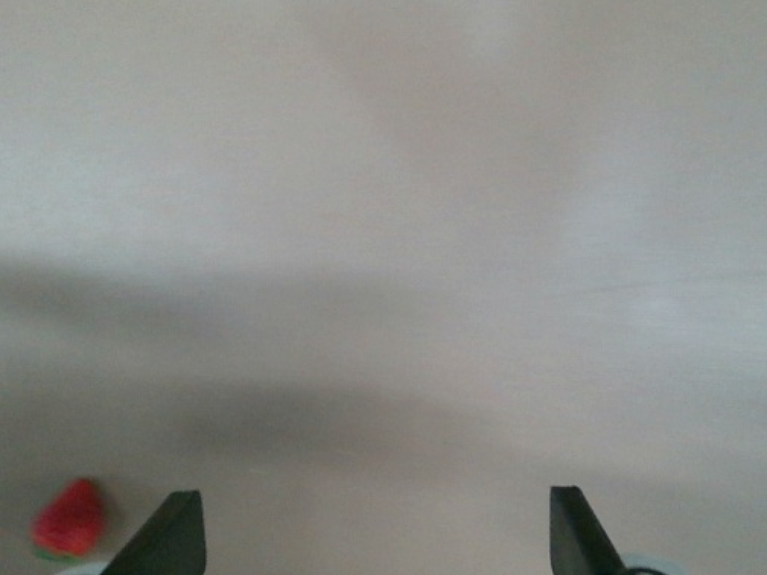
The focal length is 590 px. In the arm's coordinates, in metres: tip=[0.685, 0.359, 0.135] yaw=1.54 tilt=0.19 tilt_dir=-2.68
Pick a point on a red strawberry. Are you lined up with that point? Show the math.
Red strawberry: at (69, 527)
Where the gripper would land: (417, 411)
Gap right in the image ≈ -0.180 m
Gap up in the image ≈ -0.058 m
Image right, in the arm's axes = (cos(yaw), sin(yaw)) = (cos(1.54), sin(1.54)) = (0.031, 1.000)
Image up, in the arm's axes = (-sin(yaw), cos(yaw)) = (-1.000, 0.031)
Move = gap right * image right + gap up * image up = -0.180 * (0.031, 1.000) + (-0.058) * (-1.000, 0.031) = (0.052, -0.182) m
Target = tip + move = (0.685, 0.359) + (0.052, -0.182) = (0.737, 0.177) m
Length of the move = sqrt(0.052^2 + (-0.182)^2) = 0.189 m
Lined up (within 0.02 m)? 0.189 >= 0.02, so no
